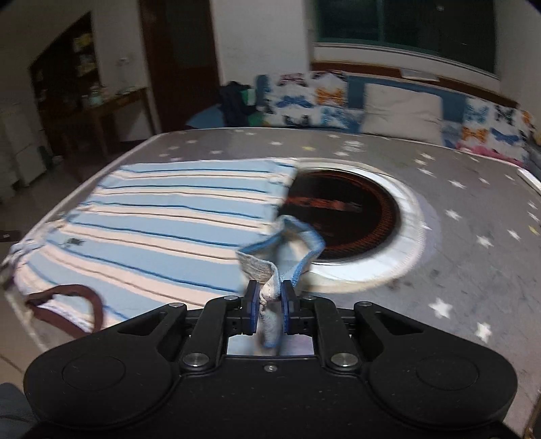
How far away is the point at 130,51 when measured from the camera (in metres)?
1.953

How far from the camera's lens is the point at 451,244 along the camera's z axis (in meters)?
0.270

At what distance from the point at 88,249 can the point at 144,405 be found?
14.82 inches

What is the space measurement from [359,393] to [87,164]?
3755mm

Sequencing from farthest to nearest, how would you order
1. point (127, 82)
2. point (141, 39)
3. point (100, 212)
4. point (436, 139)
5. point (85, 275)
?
1. point (127, 82)
2. point (141, 39)
3. point (436, 139)
4. point (100, 212)
5. point (85, 275)

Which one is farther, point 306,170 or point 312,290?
point 306,170

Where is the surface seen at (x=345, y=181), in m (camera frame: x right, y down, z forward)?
(0.127, -0.074, 0.416)

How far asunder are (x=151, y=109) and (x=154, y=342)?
2.941 m

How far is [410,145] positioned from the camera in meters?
0.538

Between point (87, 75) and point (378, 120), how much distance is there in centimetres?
358.8

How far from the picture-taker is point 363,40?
1.942 metres

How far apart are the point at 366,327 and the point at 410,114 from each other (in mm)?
1839

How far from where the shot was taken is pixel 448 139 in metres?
1.443

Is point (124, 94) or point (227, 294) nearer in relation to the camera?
point (227, 294)

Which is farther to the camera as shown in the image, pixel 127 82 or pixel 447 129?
pixel 127 82

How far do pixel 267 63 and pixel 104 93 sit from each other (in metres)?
1.894

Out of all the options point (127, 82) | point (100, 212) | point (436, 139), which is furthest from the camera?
point (127, 82)

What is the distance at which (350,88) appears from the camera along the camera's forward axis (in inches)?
63.03

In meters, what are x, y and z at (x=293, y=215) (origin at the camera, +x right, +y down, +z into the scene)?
(0.032, -0.014, 0.352)

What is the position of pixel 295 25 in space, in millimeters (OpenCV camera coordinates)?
(194, -1603, 1558)

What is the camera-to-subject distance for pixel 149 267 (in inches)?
10.96

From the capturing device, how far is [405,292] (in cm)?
22.8

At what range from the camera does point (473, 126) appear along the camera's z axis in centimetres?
130.0
